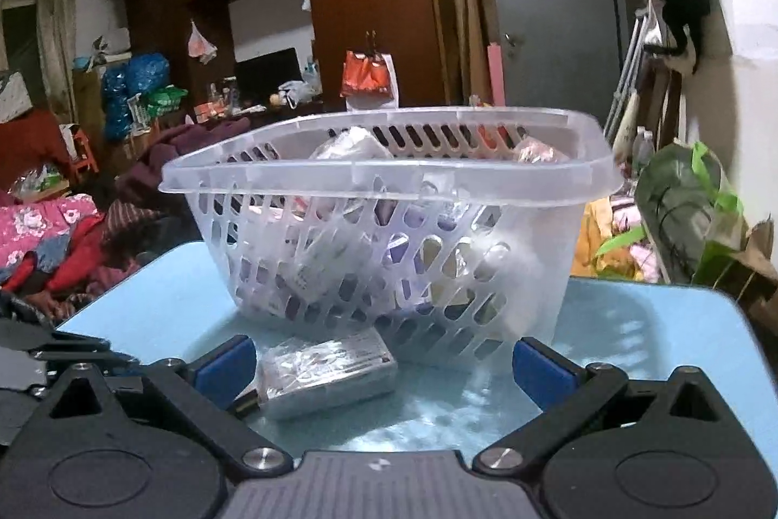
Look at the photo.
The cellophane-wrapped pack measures 3.7cm across.
